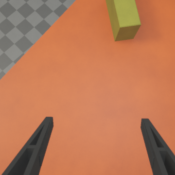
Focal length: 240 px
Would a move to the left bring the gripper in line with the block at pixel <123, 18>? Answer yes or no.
no

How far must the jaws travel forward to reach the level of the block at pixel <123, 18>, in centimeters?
16.3 centimeters

